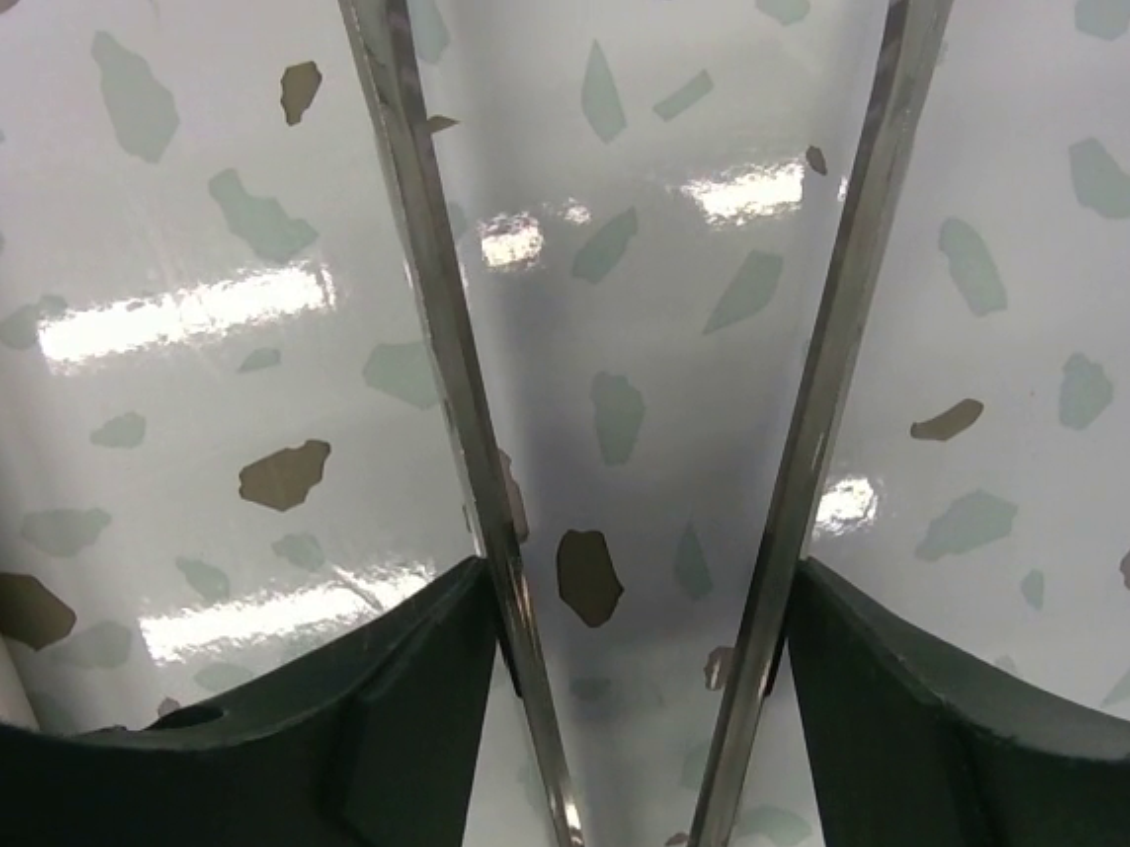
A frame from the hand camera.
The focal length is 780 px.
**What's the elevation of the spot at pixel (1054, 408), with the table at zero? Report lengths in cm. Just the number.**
0.0

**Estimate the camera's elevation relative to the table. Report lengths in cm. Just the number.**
14.3

